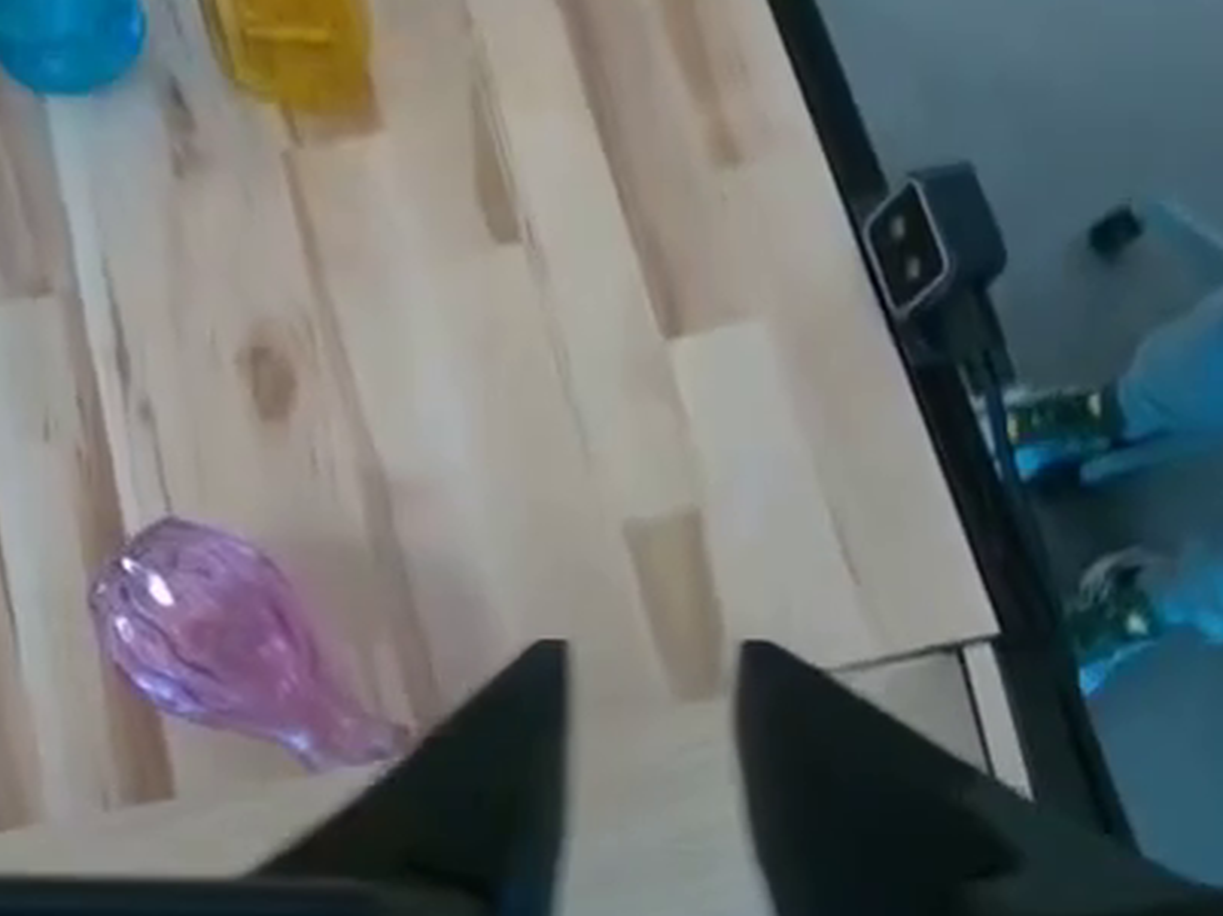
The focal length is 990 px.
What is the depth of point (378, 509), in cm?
37.9
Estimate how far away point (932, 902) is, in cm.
6.2
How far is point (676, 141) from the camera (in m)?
0.42
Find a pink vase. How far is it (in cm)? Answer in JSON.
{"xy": [220, 643], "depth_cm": 31.2}
